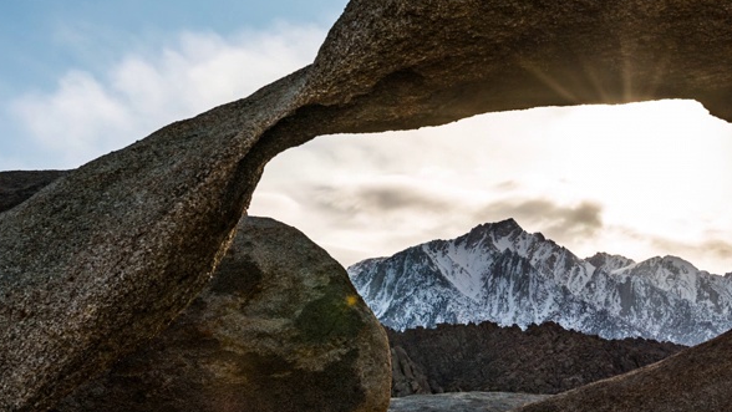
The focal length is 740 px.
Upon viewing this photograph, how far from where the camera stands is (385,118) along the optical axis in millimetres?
6603

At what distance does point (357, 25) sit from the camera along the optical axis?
6004 millimetres

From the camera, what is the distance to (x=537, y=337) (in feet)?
144

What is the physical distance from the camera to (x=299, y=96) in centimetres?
622

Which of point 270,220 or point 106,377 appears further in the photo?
point 270,220

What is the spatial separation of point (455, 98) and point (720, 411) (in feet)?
14.5

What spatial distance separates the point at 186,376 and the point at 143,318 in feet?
12.8

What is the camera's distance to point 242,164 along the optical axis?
634cm

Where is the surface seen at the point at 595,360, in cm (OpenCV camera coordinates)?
(1191, 797, 3687)

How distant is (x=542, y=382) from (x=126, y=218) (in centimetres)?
3298

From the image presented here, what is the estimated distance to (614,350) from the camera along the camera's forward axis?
3756 centimetres

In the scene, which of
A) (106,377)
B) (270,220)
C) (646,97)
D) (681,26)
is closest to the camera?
(681,26)

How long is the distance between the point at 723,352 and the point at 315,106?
18.5ft

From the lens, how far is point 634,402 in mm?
8193

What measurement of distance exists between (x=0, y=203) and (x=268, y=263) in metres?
3.21

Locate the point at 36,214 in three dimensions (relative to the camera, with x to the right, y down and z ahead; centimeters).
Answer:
(-254, 7, 635)

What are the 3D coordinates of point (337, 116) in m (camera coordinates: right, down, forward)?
(-0.20, -0.76, 6.45)

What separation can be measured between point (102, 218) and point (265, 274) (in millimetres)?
4564

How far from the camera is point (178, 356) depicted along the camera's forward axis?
9.80m

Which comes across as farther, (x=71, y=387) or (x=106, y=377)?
(x=106, y=377)

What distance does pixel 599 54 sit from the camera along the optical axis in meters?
6.07

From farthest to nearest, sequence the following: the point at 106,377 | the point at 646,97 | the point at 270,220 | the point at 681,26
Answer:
1. the point at 270,220
2. the point at 106,377
3. the point at 646,97
4. the point at 681,26

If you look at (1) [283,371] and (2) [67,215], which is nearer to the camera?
(2) [67,215]
